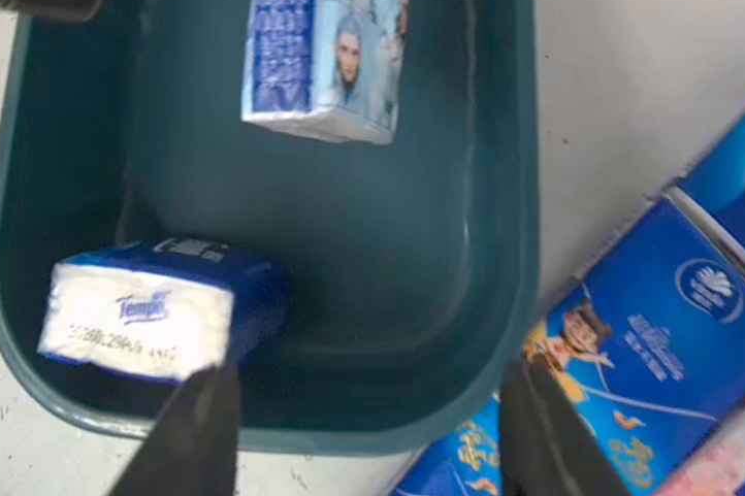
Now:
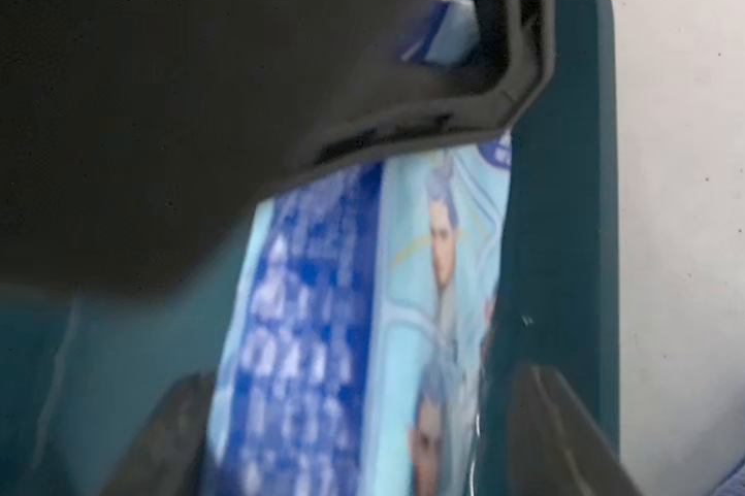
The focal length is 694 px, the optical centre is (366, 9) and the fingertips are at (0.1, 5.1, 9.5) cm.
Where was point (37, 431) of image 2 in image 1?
[124, 173]
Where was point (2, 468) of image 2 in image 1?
[99, 203]
